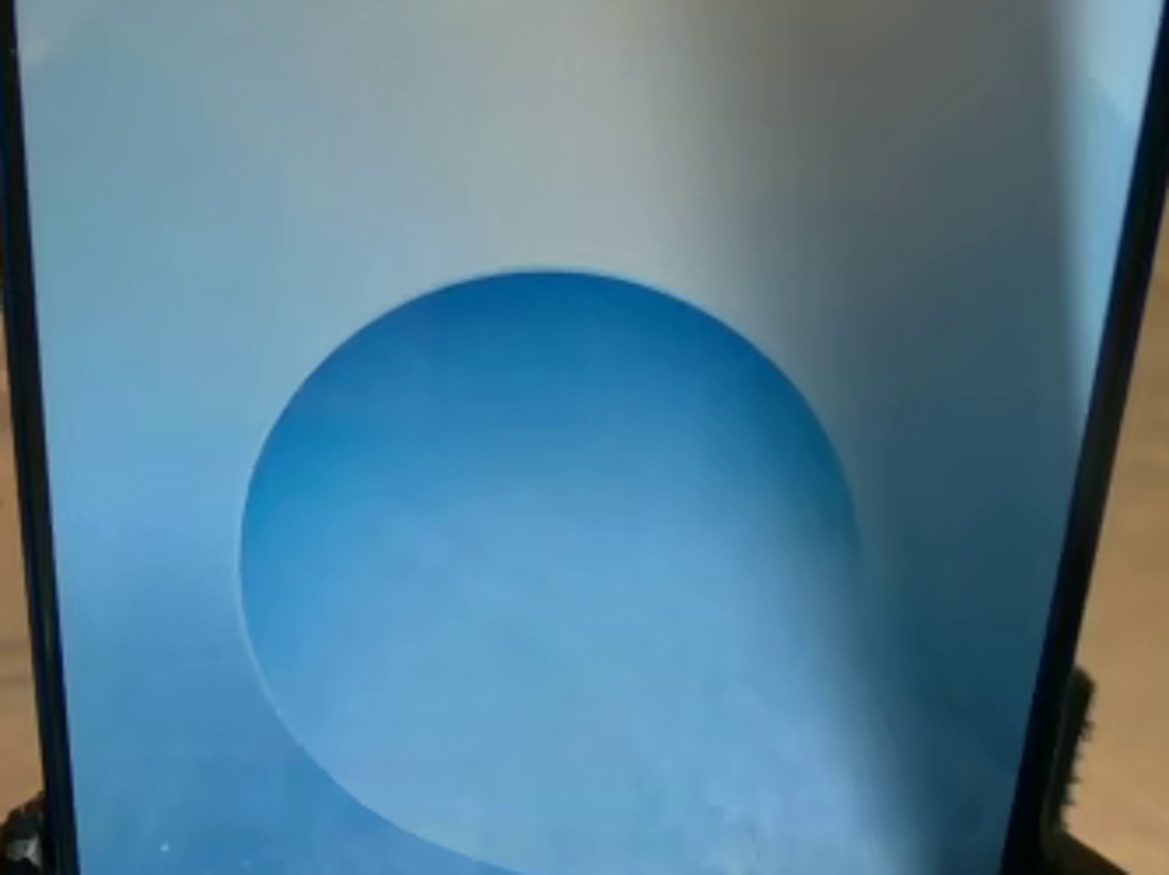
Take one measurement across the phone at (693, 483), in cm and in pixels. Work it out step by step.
Actual size ≈ 7.5 cm
Opposite edges: (22, 483), (1104, 483)
Size in pixels = 1104 - 22 = 1082 px
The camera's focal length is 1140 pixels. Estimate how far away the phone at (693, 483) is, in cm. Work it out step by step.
Depth = focal length · actual size / size in pixels = 1140 · 7.5 / 1082 = 7.9 cm
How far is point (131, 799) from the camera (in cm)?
8.6
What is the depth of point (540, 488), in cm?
7.9
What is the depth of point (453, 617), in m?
0.082
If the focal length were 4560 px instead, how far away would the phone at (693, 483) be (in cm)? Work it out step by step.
Depth = focal length · actual size / size in pixels = 4560 · 7.5 / 1082 = 31.6 cm
